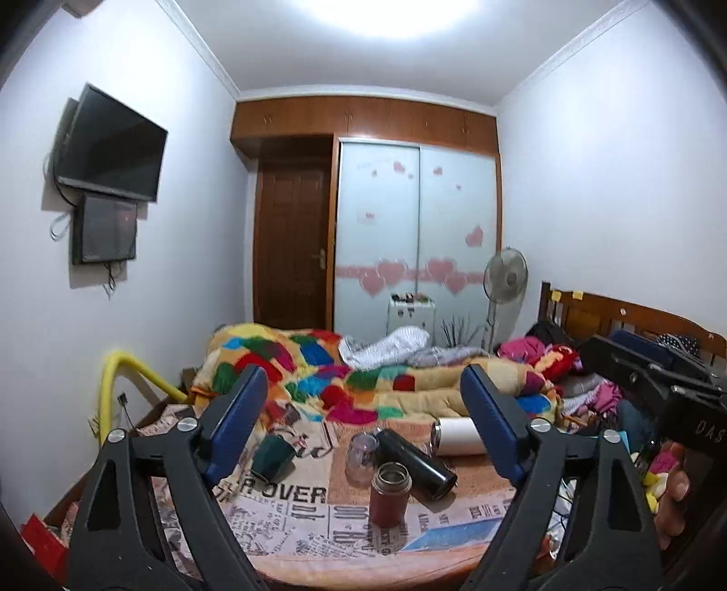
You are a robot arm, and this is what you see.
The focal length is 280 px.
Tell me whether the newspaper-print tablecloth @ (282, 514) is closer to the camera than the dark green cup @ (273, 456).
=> yes
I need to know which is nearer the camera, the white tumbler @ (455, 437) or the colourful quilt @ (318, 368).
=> white tumbler
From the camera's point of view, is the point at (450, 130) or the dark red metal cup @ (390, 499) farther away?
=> point at (450, 130)
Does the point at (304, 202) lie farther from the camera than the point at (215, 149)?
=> yes
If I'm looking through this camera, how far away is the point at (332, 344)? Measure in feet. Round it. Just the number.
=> 4
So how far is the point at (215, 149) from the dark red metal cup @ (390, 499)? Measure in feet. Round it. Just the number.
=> 8
